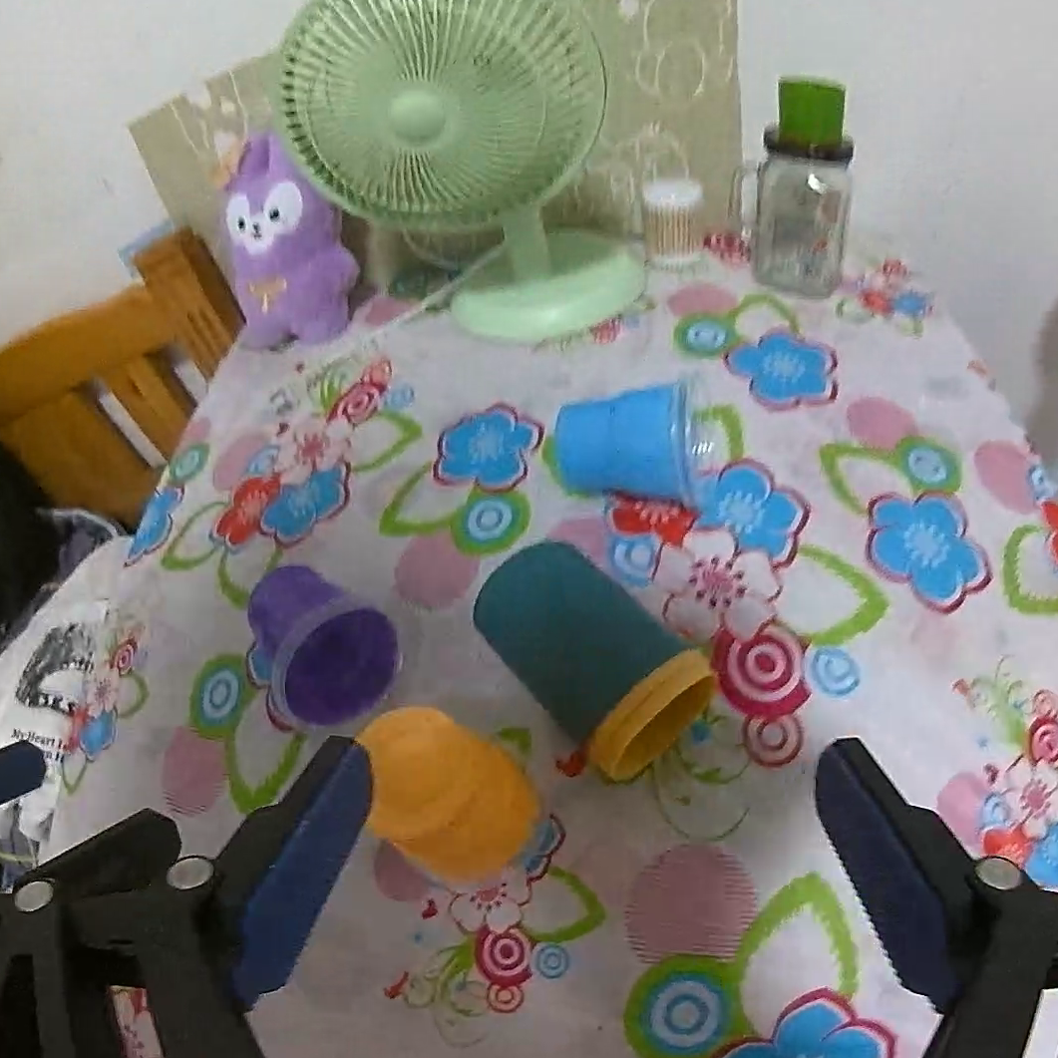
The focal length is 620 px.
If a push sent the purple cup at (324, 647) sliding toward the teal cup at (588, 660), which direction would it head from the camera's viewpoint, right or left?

right

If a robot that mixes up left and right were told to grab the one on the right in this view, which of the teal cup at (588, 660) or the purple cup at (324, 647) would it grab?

the purple cup

